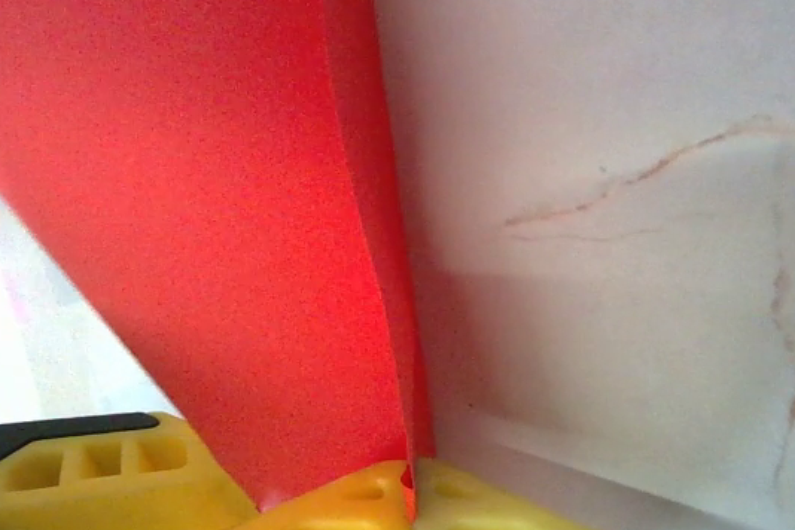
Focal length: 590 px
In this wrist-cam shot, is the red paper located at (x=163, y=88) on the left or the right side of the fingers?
left

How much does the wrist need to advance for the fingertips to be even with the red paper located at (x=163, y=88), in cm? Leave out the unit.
5

